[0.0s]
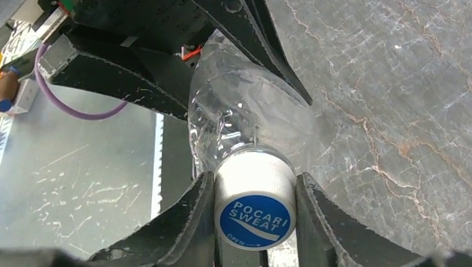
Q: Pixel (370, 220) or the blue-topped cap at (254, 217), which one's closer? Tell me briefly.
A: It's the blue-topped cap at (254, 217).
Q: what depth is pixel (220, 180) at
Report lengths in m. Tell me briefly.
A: It's about 0.140 m away.
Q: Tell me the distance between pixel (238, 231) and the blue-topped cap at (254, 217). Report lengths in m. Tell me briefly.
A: About 0.008 m.
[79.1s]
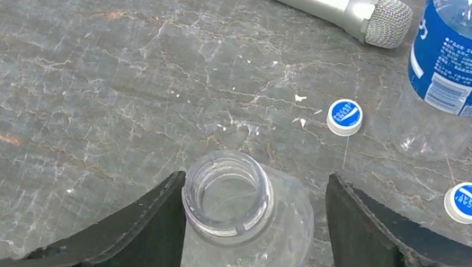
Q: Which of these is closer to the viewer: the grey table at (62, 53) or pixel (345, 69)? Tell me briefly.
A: Pixel (345, 69) is closest.
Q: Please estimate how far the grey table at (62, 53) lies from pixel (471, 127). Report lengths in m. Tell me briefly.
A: I'd say 0.396 m.
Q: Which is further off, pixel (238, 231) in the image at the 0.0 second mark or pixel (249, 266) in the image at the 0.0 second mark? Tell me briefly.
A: Probably pixel (249, 266) in the image at the 0.0 second mark.
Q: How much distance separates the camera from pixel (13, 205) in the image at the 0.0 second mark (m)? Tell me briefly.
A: The camera is 0.584 m from pixel (13, 205) in the image at the 0.0 second mark.
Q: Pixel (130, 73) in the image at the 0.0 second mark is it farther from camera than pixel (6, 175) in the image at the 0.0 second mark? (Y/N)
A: N
